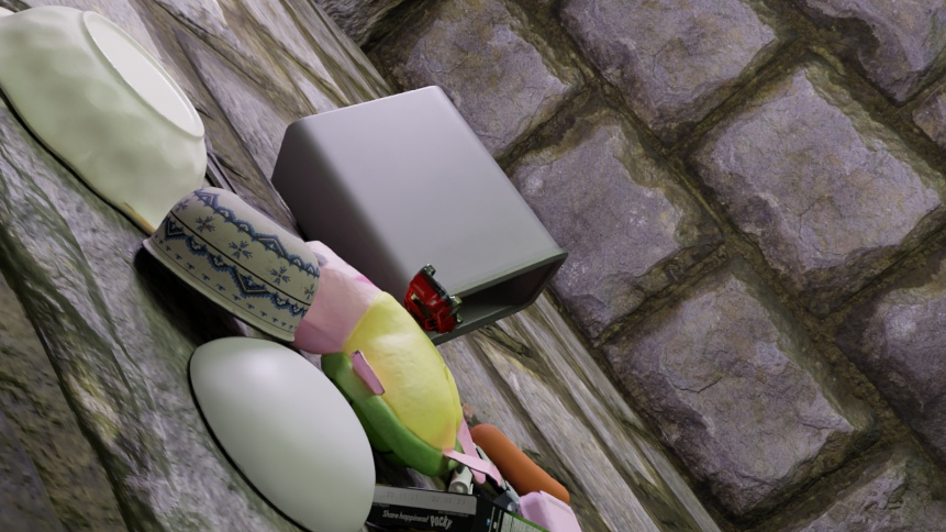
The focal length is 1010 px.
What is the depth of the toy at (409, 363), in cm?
75.5
